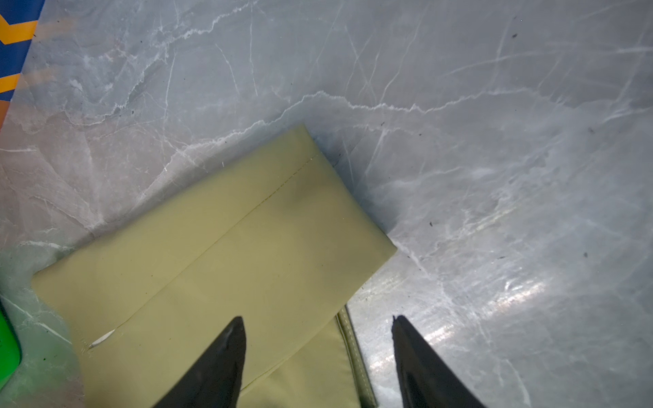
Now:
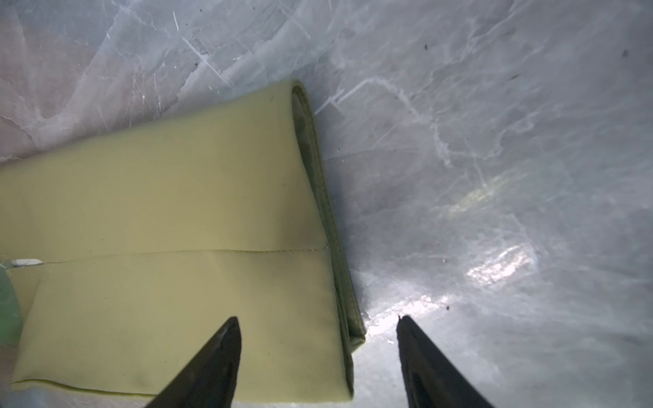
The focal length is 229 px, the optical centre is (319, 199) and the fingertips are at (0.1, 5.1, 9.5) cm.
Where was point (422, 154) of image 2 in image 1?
[431, 302]
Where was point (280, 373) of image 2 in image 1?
out of view
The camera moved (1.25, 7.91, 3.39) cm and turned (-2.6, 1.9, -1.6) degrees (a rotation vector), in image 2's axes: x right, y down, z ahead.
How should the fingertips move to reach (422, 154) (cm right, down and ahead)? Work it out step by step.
In image 1: (431, 302)
Lens distortion: small
With the camera's turn undone = (431, 302) rotated by (2.6, -1.9, 1.6) degrees = (417, 291)
Disparity in y = 291 - 154 = 137 px
Pixels from centre = 291 - 199 = 92 px
Depth = (focal length * move down - pixels from centre * move ahead) / disparity = (229 * 7.91 - 92 * 3.39) / 137 = (1811.39 - 311.88) / 137 = 1499.51 / 137 = 10.9 cm
Right of the camera = (x - centre x) * depth / focal length = (422 - 319) * 10.9 / 229 = 4.9 cm
Down from the camera = (y - centre y) * depth / focal length = (154 - 199) * 10.9 / 229 = -2.1 cm
Offset = (right, down, depth) - fingertips = (4.9, -2.1, 10.9) - (0.1, 5.1, 9.5) = (4.8, -7.2, 1.4) cm
Is that point where the fingertips would close? no
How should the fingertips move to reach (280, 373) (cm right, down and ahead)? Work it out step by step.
In image 1: out of view, so can't triangulate
Estimated depth: about 15.1 cm
Right of the camera: about -2.6 cm
Down from the camera: about 10.7 cm
Offset = (right, down, depth) - fingertips = (-2.6, 10.7, 15.1) - (0.1, 5.1, 9.5) = (-2.7, 5.6, 5.6) cm
Is that point where the fingertips would close? no
